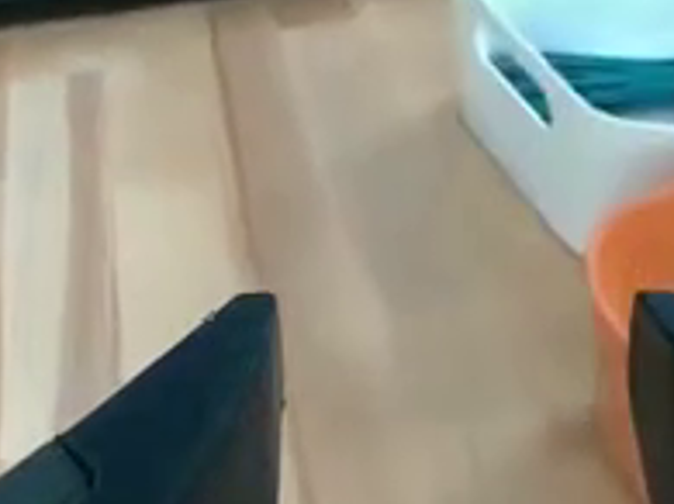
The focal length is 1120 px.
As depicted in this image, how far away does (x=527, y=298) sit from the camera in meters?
0.43

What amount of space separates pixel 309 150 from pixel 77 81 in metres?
0.12

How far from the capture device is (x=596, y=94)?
485 millimetres

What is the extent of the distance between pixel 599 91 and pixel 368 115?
0.338 ft

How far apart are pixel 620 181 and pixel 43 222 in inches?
9.13

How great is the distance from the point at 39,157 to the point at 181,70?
82 millimetres

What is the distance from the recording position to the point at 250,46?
0.54 metres

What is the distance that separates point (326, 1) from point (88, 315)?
222 millimetres

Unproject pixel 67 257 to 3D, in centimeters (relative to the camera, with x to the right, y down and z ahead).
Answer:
(-10.6, 0.1, 45.1)

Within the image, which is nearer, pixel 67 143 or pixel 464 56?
pixel 464 56

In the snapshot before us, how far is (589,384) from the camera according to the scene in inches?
15.66

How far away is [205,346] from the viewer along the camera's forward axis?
0.09 metres

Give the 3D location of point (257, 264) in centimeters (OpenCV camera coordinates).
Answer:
(-3.1, 0.4, 44.5)

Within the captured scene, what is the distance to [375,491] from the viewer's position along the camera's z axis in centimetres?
37.3

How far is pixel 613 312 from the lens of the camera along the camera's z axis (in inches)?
12.61

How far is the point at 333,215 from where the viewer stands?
0.46m

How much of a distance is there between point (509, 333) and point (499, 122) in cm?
9.3

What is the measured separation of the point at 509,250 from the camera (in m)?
0.44

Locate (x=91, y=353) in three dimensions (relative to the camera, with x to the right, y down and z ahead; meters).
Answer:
(-0.089, 0.036, 0.417)
